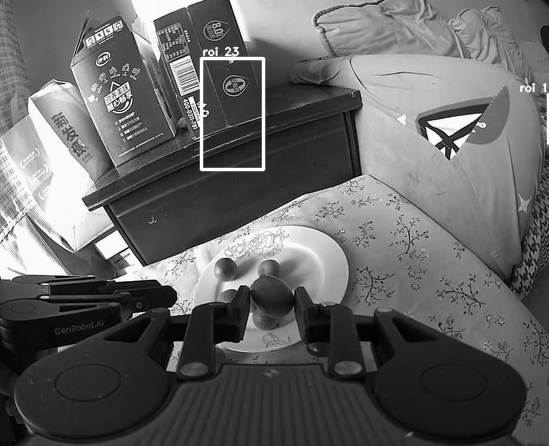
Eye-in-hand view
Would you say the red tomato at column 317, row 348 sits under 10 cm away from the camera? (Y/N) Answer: N
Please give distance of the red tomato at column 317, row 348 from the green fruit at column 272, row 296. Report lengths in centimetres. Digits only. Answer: 12.5
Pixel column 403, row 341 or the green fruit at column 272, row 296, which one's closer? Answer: pixel column 403, row 341
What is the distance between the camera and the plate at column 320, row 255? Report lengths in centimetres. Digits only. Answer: 33.6
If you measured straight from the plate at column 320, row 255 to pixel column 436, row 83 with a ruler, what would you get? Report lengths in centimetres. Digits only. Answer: 25.8
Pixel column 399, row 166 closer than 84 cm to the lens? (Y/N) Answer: Y
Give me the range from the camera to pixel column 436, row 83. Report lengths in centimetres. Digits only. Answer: 21.6
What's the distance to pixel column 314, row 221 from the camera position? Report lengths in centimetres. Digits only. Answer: 40.3
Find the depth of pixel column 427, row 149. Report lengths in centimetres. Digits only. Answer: 27.9
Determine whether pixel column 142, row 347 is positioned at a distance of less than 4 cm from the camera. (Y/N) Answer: N
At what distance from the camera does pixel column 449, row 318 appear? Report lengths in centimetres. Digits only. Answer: 20.9
